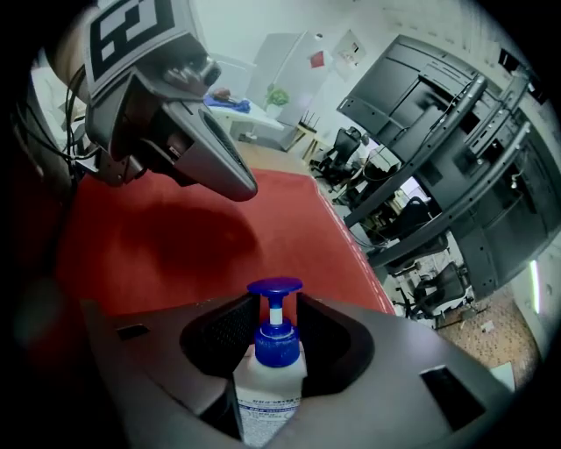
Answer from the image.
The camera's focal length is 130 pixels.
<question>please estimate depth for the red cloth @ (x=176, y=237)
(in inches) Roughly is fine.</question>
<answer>7 inches.</answer>
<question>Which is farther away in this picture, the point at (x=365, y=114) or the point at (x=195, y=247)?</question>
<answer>The point at (x=365, y=114).</answer>
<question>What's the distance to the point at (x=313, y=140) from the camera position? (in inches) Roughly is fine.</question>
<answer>68 inches.</answer>
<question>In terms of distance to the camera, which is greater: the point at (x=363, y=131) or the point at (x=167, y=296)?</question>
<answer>The point at (x=363, y=131).</answer>
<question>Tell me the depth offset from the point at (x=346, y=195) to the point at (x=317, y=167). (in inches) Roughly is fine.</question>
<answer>43 inches.</answer>
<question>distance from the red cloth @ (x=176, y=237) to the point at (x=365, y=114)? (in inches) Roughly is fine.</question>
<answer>34 inches.</answer>
